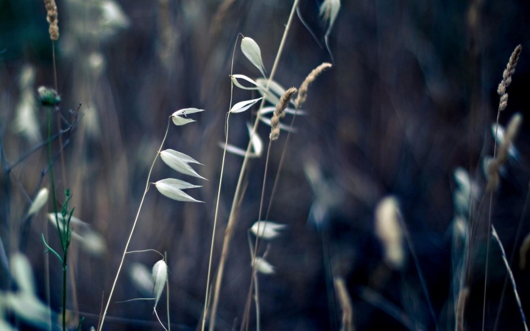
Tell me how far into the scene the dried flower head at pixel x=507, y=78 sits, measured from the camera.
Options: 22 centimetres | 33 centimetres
22 centimetres

